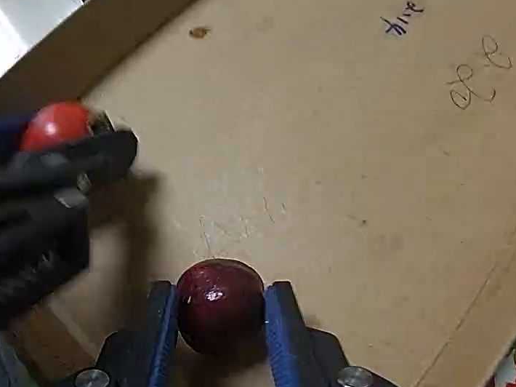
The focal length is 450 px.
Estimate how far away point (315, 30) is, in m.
0.20
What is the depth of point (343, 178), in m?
0.16
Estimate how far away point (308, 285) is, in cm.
14.0
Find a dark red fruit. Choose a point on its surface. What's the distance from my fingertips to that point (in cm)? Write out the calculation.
Where the fingertips would meet: pixel (220, 303), depth ≈ 12.9 cm
Dark red fruit: pixel (219, 294), depth ≈ 11.7 cm
Ahead = object depth - fingertip depth = 11.7 - 12.9 = -1.2 cm
Right of the fingertips ≈ -0.1 cm
Down from the fingertips ≈ -0.6 cm
Distance = √(ahead² + right² + down²) = √((-1.2)² + (-0.1)² + (-0.6)²) = 1.3 cm
